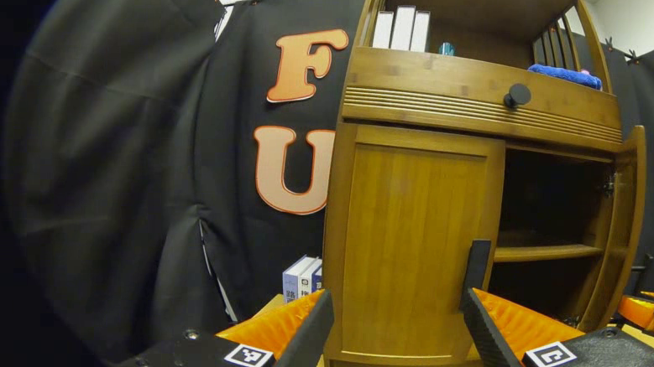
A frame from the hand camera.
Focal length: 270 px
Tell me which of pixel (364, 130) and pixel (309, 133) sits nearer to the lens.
pixel (364, 130)
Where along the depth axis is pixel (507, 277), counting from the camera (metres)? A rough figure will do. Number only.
0.67
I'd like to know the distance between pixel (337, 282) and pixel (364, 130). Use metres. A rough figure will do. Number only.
0.29
